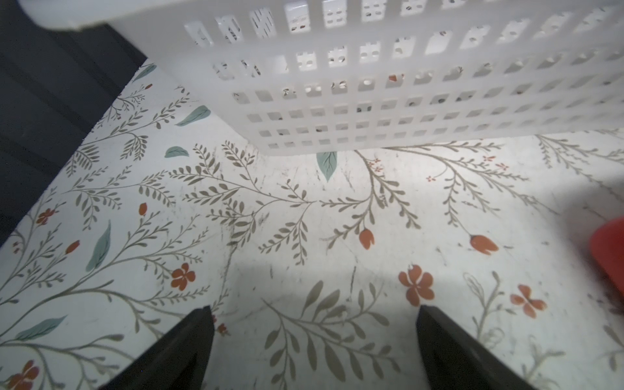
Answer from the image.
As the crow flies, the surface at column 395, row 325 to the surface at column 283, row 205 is 3.3 inches.
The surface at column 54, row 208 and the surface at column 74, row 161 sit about 1.8 inches from each other.
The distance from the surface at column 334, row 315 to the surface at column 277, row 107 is 3.9 inches.
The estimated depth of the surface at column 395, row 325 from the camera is 3.9 inches.
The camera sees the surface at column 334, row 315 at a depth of 4.1 inches.
